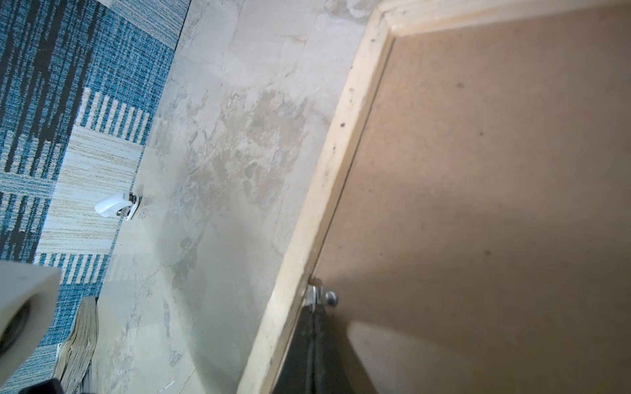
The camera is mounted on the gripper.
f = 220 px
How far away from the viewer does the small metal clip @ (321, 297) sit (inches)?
4.3
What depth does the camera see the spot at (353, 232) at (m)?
0.103
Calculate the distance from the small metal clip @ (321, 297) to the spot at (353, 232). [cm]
3.5
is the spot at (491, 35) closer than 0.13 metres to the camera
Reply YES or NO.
YES
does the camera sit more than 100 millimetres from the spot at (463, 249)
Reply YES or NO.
NO
